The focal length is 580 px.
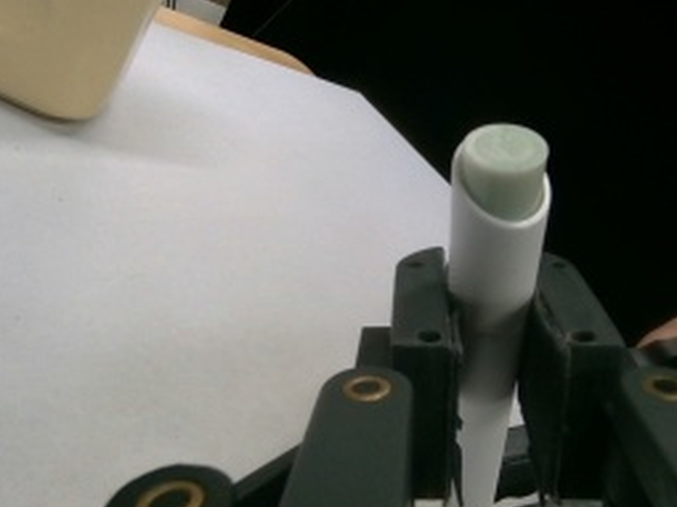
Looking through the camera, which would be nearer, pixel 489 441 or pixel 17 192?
pixel 489 441

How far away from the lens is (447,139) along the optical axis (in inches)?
55.52

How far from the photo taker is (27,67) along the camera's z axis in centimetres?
25.6

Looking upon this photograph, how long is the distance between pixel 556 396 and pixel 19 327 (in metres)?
0.169

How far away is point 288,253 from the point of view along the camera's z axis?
30.8cm

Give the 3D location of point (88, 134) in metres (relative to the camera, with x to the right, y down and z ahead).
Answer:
(-0.115, -0.056, 0.290)

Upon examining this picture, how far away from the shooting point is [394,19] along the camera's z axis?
1511mm

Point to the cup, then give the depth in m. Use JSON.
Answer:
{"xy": [17, 14], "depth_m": 0.244}

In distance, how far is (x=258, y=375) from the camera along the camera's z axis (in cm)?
22.6

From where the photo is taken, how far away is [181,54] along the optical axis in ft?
1.437

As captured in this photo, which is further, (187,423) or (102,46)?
(102,46)

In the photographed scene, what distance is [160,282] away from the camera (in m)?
0.237

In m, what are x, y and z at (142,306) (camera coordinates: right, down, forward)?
(-0.070, 0.020, 0.222)

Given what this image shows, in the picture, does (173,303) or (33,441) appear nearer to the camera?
(33,441)

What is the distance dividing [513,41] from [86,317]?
126.7 cm

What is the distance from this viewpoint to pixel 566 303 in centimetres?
8.4

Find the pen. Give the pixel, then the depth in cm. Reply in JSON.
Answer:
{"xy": [497, 226], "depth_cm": 8.0}

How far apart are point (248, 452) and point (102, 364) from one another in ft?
0.177

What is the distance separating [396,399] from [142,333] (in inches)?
6.41
